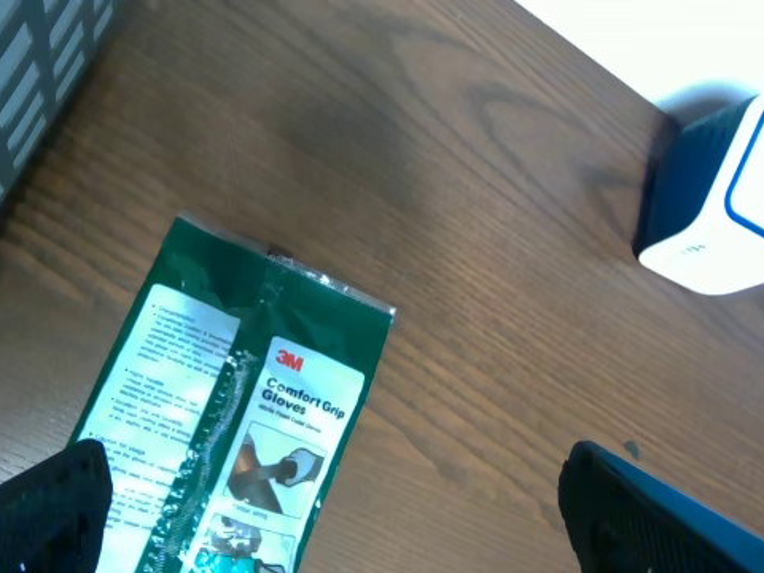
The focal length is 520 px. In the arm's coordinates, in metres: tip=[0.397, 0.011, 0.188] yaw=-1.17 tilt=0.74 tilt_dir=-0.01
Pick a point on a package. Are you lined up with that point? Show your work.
Package: pixel (226, 400)
Where the gripper would land if it went straight down: (207, 421)
Gap right in the image ≈ 0.010 m
Gap up in the image ≈ 0.011 m
Image right, in the arm's axes = (cos(yaw), sin(yaw)) = (cos(-1.17), sin(-1.17)) = (0.390, -0.921)
Image up, in the arm's axes = (-sin(yaw), cos(yaw)) = (0.921, 0.390)
Move = gap right × image right + gap up × image up = 0.010 × (0.390, -0.921) + 0.011 × (0.921, 0.390) = (0.014, -0.005) m
Target = tip + move = (0.397, 0.011) + (0.014, -0.005) = (0.411, 0.006) m
Length of the move = √(0.014² + (-0.005)²) = 0.015 m
Lined up (within 0.02 m)? 0.015 < 0.02, so yes
